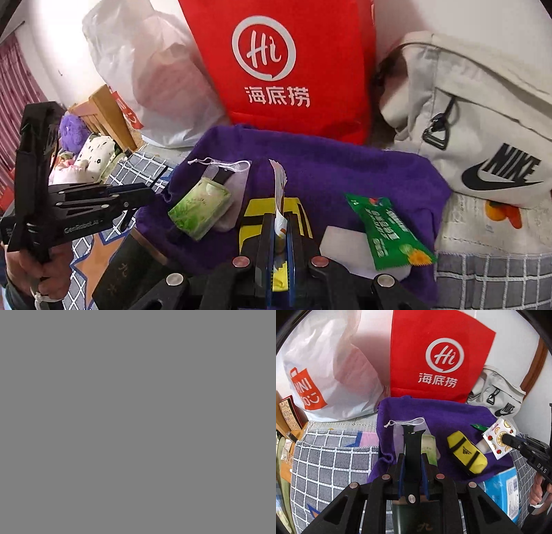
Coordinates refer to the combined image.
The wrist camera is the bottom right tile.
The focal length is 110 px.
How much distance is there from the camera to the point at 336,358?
0.094 metres

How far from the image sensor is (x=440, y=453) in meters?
0.217

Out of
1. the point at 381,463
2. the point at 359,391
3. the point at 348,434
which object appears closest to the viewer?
the point at 381,463

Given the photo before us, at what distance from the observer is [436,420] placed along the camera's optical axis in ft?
0.879

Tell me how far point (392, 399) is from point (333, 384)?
14.3cm

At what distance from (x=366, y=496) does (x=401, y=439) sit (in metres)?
0.158

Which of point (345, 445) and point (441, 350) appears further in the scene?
point (345, 445)

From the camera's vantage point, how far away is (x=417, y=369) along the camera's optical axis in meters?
0.204

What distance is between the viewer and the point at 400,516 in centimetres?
10.0

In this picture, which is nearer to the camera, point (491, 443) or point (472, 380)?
point (491, 443)

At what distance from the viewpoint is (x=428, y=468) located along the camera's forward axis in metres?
0.091

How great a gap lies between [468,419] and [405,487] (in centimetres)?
27.5

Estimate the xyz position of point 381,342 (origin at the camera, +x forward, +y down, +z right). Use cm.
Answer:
(21.1, -24.5, -8.6)

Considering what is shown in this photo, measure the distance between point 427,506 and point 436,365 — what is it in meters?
0.254

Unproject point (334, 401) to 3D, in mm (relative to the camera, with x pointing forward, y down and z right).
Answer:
(151, -53, -144)

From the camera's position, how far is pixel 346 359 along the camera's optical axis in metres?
0.113

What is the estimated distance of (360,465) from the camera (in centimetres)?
18.1
